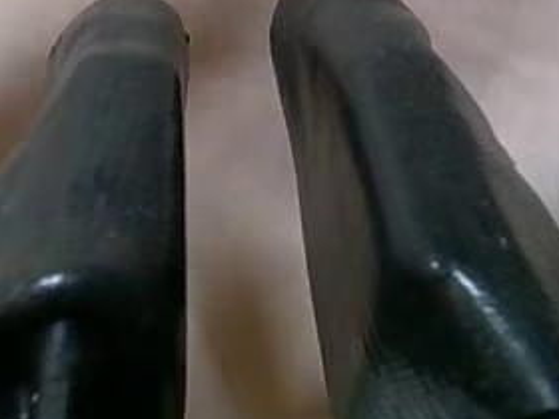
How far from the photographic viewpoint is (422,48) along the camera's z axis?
3.00 inches

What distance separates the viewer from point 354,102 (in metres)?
0.068

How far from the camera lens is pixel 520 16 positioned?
0.134 metres

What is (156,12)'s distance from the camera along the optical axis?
0.101 m

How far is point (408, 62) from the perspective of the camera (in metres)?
0.071

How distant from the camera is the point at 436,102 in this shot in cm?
6.7

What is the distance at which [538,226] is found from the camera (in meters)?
0.064
